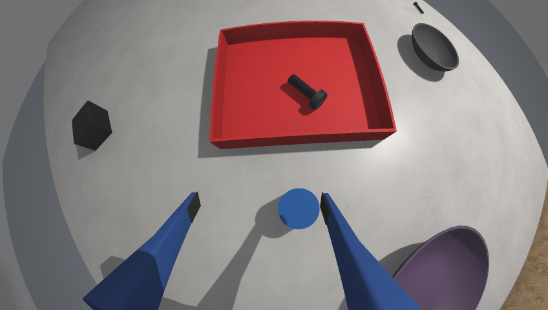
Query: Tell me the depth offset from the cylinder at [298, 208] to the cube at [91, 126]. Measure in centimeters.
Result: The range offset of the cube at [91, 126] beyond the cylinder at [298, 208] is 3.1 cm.
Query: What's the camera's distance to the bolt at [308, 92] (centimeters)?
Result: The distance between the lens and the bolt at [308, 92] is 20.1 cm.
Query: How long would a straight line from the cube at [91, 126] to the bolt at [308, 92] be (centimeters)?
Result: In the real scene, the cube at [91, 126] and the bolt at [308, 92] are separated by 28.5 cm, point to point.
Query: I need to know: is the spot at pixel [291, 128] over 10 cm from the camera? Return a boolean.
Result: True
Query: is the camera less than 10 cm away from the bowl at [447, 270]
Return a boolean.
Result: False
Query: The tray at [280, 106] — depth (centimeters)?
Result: The depth of the tray at [280, 106] is 21.7 cm.
